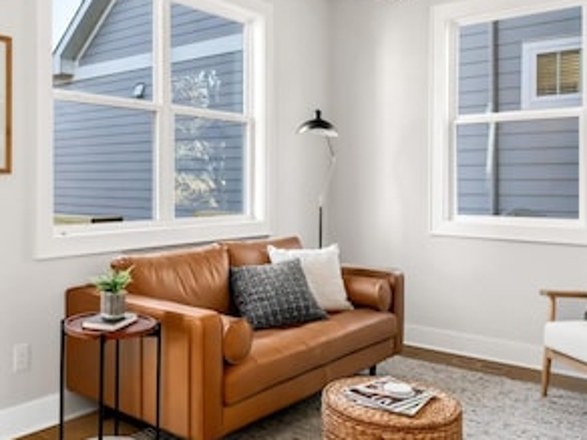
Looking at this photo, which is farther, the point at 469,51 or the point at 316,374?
the point at 469,51

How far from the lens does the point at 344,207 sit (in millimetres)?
5265

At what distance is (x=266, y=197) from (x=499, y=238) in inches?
62.7

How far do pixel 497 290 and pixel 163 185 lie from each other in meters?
2.37

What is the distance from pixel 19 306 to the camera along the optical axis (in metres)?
2.98

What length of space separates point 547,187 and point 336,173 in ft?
4.97

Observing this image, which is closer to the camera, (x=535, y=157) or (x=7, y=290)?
(x=7, y=290)

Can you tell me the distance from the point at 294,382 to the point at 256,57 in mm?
2417

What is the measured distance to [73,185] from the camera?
337 cm

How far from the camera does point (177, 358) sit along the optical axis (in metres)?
2.74

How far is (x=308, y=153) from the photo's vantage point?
5.11 meters

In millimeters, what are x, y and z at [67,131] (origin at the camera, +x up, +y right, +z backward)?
(479, -1227, -3315)

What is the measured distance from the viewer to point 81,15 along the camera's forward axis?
3423 mm

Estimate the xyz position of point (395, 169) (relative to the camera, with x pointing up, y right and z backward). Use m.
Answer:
(0.39, 0.74, -5.02)

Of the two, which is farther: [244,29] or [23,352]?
[244,29]

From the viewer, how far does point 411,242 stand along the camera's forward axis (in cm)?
499

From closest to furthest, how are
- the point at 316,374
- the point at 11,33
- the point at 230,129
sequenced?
the point at 11,33
the point at 316,374
the point at 230,129

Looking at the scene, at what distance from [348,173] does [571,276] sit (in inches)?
66.7

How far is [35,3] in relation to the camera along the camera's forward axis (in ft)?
9.67

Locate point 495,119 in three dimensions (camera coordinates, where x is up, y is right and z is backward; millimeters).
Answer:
(714, 1371, -4712)

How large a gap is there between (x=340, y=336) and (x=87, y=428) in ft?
4.54

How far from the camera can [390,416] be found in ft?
8.05

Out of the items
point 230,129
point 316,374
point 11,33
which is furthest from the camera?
point 230,129
